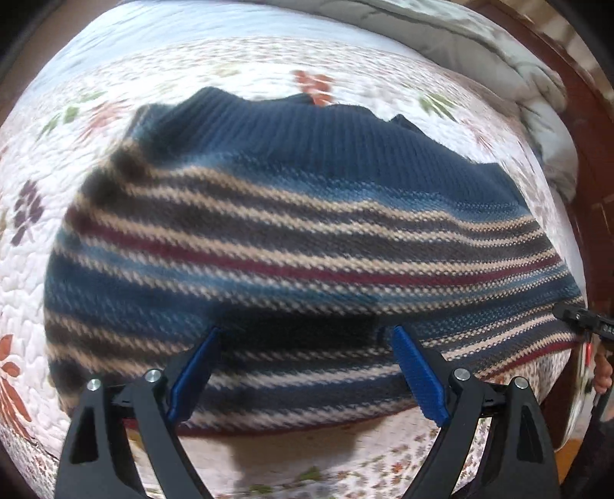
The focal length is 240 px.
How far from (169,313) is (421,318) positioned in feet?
0.450

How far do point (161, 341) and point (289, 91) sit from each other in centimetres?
28.0

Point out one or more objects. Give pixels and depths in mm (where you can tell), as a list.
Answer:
- grey duvet (480, 46)
- small striped knit sweater (299, 246): 119 mm

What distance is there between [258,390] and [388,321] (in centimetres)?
7.6

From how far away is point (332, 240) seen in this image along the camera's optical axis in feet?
0.402

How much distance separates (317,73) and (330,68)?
0.118ft

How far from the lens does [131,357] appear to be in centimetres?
9.0

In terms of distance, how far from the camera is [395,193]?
140mm

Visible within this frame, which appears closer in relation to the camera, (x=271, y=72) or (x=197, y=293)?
(x=197, y=293)

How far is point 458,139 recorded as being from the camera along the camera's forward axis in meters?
0.271

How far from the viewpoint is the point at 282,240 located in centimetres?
11.8

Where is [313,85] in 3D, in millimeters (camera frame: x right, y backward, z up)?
(8, -239, 223)

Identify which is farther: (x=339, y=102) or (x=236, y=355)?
(x=339, y=102)

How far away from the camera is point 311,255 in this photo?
0.118 metres

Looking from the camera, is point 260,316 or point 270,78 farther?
point 270,78

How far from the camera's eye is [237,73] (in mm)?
223

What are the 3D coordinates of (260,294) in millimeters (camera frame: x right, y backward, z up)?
(-22, -109, -16)

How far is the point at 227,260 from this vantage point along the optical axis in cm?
11.0
